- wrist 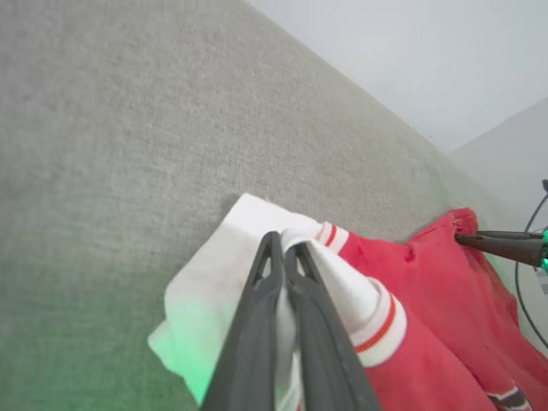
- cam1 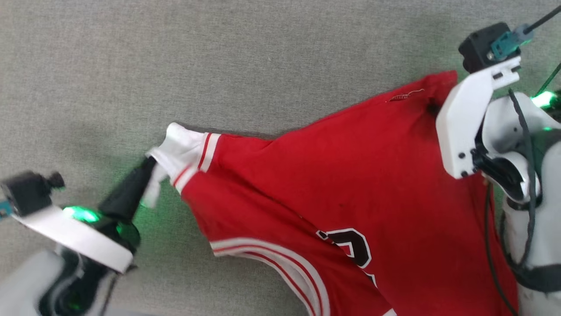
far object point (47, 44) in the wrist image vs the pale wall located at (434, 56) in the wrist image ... the pale wall located at (434, 56) in the wrist image
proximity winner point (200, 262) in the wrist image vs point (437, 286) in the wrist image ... point (200, 262) in the wrist image
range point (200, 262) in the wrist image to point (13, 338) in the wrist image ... 6 cm
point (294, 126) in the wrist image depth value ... 21 cm
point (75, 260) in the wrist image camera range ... 10 cm
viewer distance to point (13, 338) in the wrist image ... 9 cm
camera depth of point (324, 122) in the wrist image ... 24 cm
